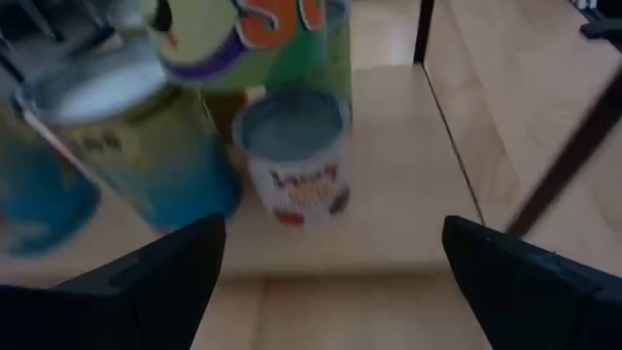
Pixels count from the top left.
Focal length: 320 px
Question: If you subtract the horizontal image position of the tilted larger can at (x=127, y=145) from that of the small can at (x=292, y=156), measured from the left edge, is the result positive?
Answer: yes

Question: If a reach ended at the small can at (x=292, y=156) instead of the tilted larger can at (x=127, y=145), which way must the arm go to fix it, right or left?
Answer: left

